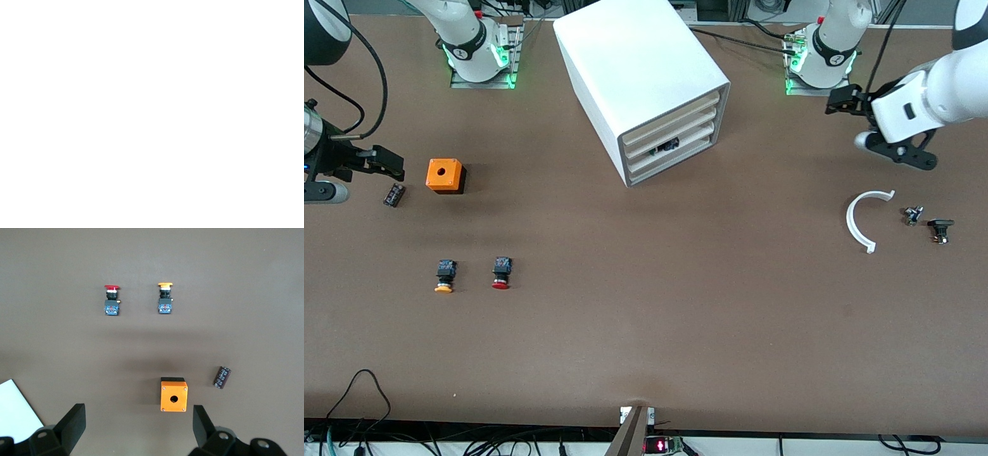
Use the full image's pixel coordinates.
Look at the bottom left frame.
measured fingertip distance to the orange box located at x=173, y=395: 37.6 centimetres
